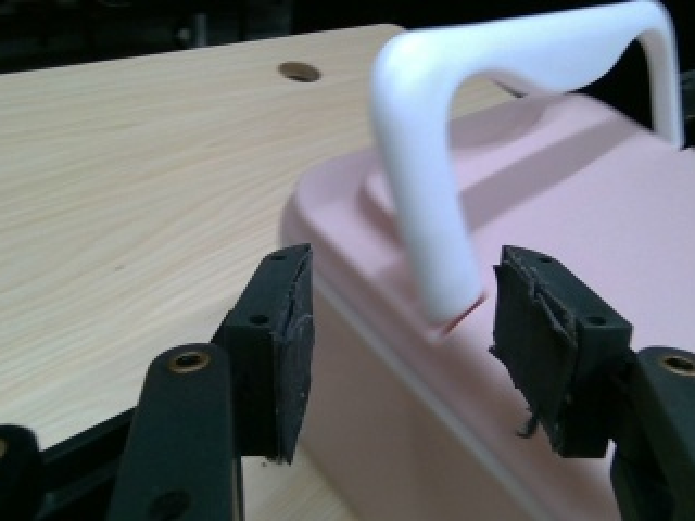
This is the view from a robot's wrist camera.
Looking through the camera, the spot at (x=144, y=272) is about 31.0 centimeters away.
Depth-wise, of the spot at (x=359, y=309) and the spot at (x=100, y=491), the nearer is the spot at (x=100, y=491).
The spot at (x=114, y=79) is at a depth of 46.0 centimeters.
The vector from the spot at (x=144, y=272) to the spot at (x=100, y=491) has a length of 26.6 centimeters.
